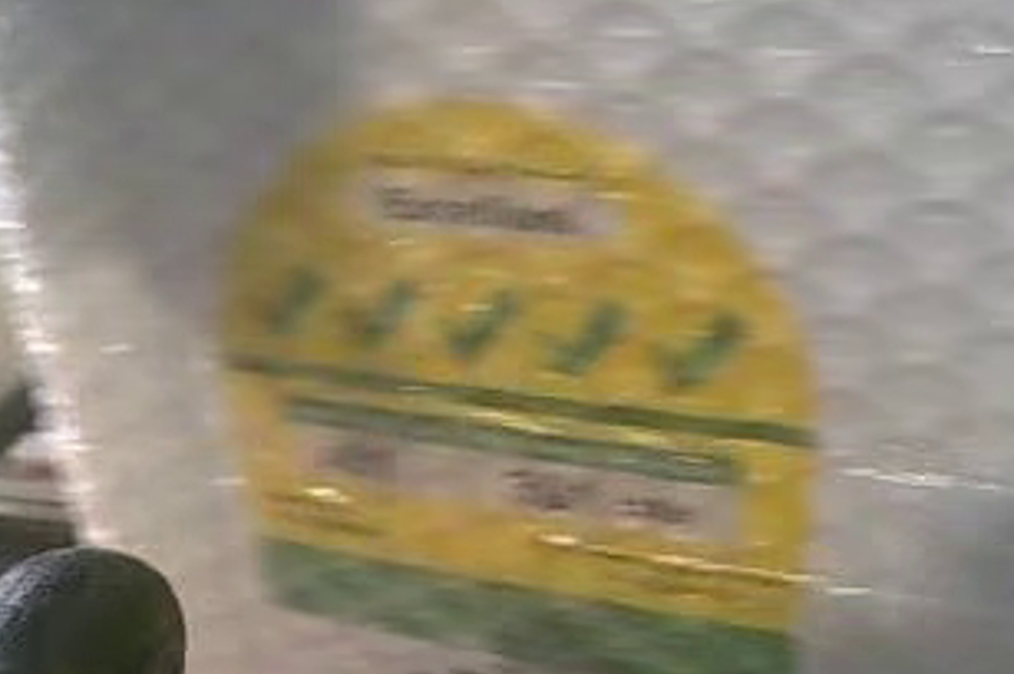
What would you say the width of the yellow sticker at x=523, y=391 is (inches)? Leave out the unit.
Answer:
3.1
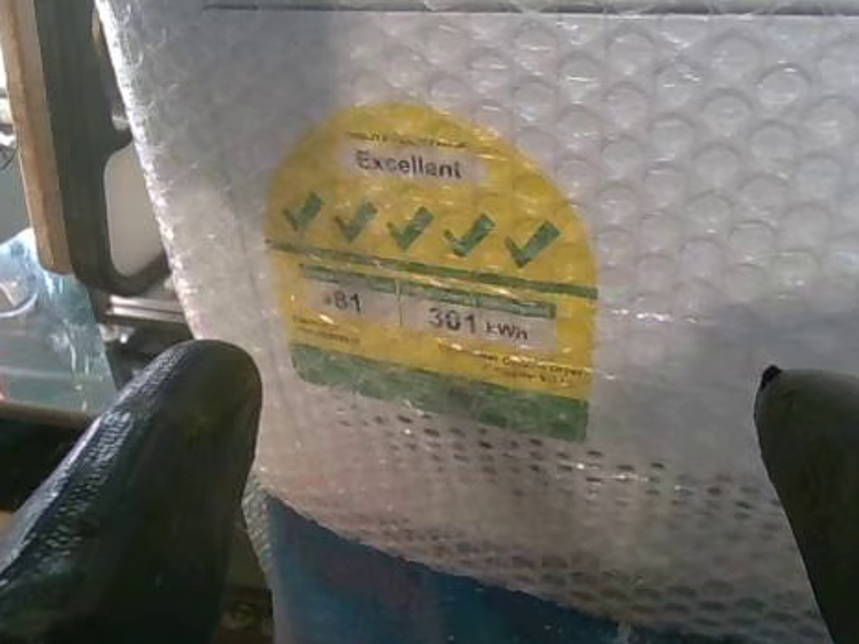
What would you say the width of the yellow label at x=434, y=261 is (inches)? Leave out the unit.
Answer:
3.2
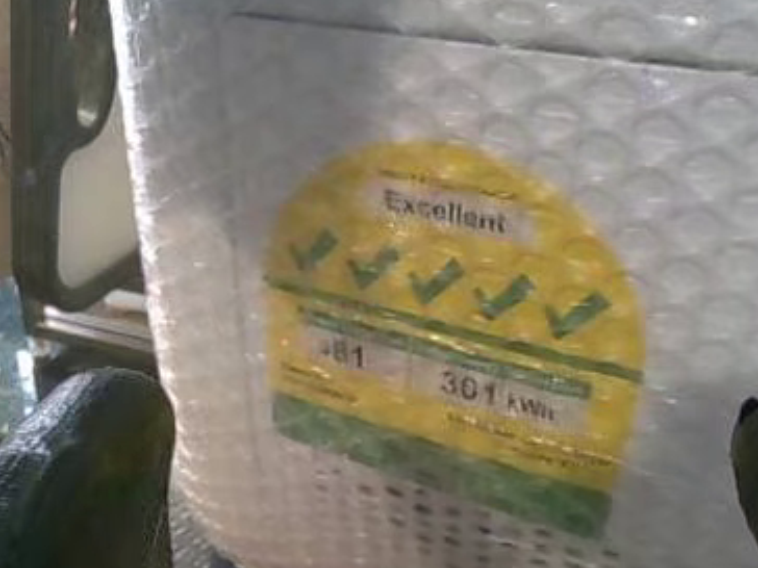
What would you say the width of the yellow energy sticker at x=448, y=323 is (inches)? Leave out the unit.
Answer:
3.1
